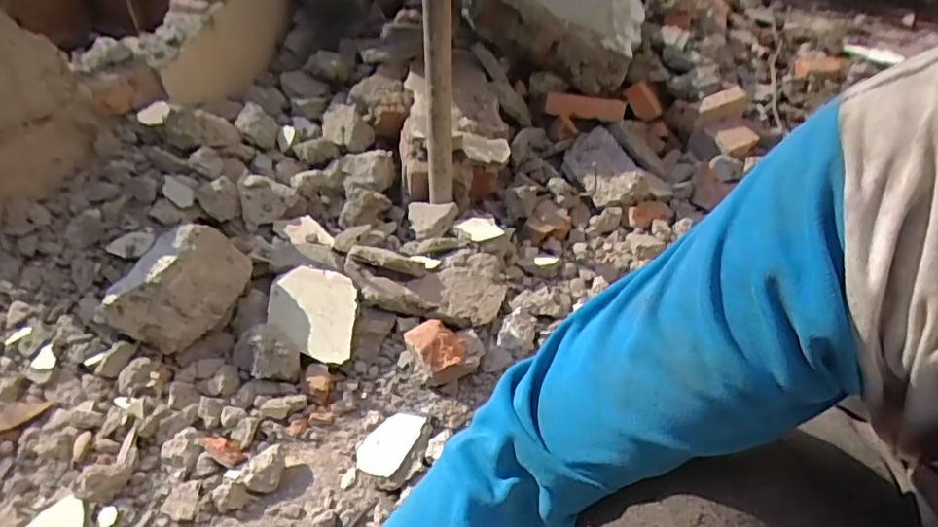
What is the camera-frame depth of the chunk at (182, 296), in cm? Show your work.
Edges: (228, 238), (130, 337)
True span across the line of sight ≈ 20.2 cm
Span in the image = √((228 − 130)² + (337 − 238)²) = 139 px
Focal length ≈ 590 px
Distance = focal length × true span ÷ span in the image = 590 × 20.2 ÷ 139 = 85.7 cm
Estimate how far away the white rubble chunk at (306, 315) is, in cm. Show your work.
Edges: (320, 269), (320, 361)
True span across the line of sight ≈ 13.7 cm
Span in the image = 361 − 269 = 92 px
Distance = focal length × true span ÷ span in the image = 590 × 13.7 ÷ 92 = 87.9 cm
